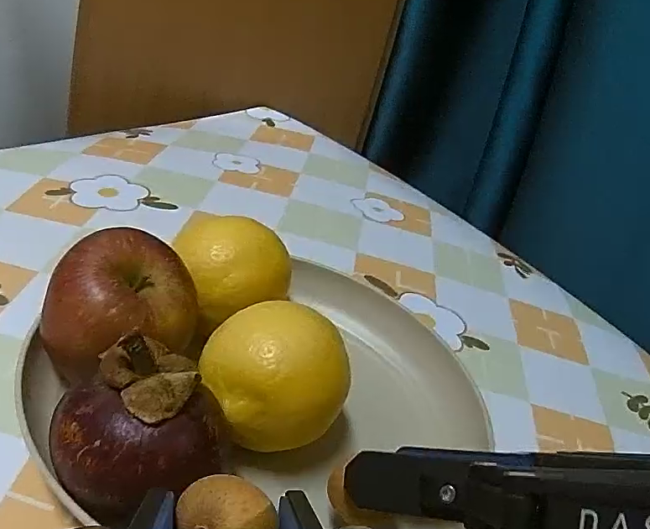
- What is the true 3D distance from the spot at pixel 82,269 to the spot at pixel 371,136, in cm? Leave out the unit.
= 51.6
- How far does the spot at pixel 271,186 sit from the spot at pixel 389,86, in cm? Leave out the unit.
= 25.7
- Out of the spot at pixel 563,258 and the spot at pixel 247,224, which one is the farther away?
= spot at pixel 563,258
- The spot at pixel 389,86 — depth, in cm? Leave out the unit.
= 66.4
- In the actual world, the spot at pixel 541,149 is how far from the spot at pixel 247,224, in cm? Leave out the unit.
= 35.3
